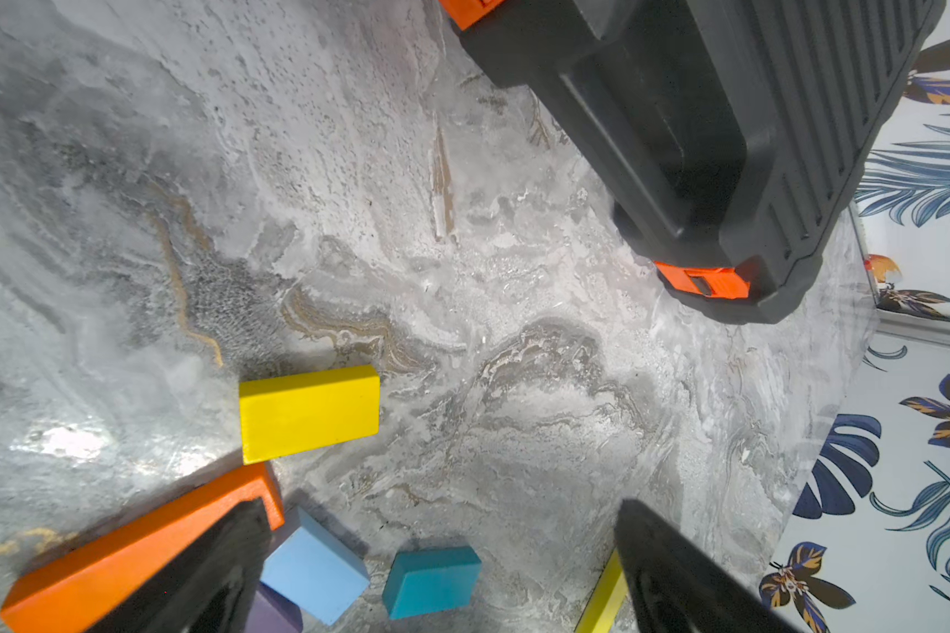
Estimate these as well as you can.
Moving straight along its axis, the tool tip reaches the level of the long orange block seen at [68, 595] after 1.6 cm.
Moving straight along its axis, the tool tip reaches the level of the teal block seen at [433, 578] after 7.1 cm.
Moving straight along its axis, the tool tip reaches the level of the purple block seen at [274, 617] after 3.5 cm.
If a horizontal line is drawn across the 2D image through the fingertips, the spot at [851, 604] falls below it.
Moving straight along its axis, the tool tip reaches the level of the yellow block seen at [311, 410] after 6.7 cm.
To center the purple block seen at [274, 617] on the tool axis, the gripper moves 8.0 cm to the left and 11.4 cm down.
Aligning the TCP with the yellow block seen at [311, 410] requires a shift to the left.
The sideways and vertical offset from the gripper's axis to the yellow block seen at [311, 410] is 5.8 cm to the left and 2.2 cm down.
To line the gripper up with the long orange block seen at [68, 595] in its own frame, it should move 13.8 cm to the left and 6.1 cm down.
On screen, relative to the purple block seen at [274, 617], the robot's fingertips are higher.
